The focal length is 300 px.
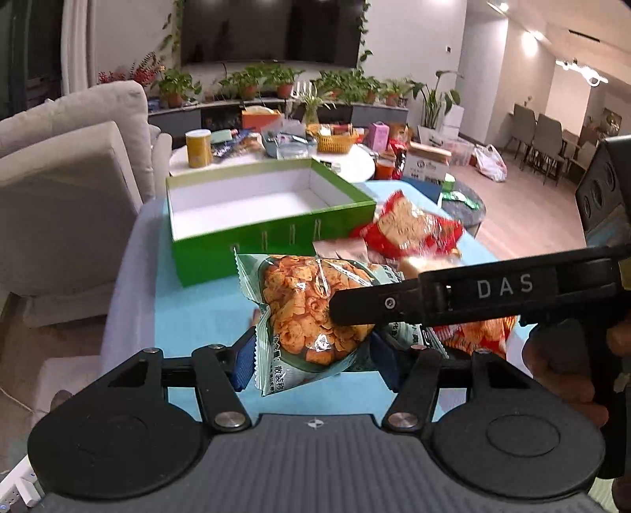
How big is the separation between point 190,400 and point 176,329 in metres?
0.088

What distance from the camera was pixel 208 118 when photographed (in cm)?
205.0

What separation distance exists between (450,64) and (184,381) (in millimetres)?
3880

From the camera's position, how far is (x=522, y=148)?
3.567 meters

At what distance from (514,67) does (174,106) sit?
172.30 inches

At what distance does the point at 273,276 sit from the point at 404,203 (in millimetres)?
309

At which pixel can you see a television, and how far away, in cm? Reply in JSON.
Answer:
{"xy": [272, 29], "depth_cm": 185.3}

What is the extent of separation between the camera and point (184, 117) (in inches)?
76.15

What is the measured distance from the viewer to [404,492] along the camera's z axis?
39mm

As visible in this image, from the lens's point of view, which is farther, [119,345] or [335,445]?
[119,345]

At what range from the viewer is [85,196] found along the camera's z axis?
1.308 feet

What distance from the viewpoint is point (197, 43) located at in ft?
5.627

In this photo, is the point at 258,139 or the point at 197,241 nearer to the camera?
the point at 197,241

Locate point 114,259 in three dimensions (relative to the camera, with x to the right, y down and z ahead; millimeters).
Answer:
(-493, -16, 610)

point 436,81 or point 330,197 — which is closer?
point 330,197

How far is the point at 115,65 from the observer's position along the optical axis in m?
1.500

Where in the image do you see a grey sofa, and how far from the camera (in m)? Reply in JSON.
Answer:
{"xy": [71, 166], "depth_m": 0.327}

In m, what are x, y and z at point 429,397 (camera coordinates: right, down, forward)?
(0.030, 0.035, 0.068)

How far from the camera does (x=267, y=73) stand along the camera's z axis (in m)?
2.032
